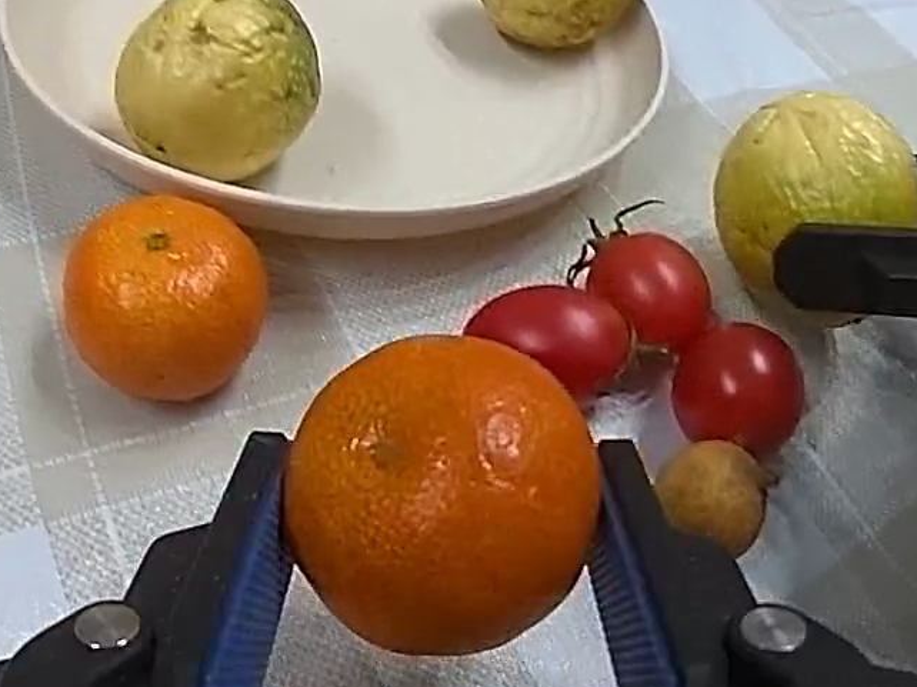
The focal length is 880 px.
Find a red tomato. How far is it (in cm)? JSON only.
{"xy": [734, 383], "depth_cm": 17.2}
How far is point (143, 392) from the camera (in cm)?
15.8
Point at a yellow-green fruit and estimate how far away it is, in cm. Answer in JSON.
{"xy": [219, 73], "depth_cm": 18.1}
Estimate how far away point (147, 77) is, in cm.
18.2
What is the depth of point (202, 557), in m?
0.09
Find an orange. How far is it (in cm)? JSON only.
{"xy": [442, 467], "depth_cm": 9.5}
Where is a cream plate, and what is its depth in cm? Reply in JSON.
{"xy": [442, 124], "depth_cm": 24.5}
